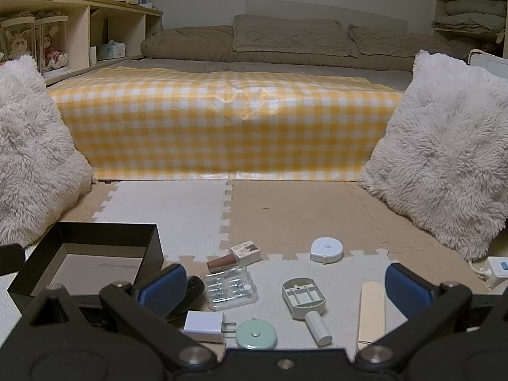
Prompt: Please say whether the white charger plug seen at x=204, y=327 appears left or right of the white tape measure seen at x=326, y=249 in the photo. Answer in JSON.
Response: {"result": "left"}

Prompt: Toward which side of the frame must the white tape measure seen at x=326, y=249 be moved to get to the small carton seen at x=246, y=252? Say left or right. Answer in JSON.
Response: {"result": "left"}

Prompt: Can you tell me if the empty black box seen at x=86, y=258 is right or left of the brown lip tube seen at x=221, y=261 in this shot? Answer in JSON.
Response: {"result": "left"}

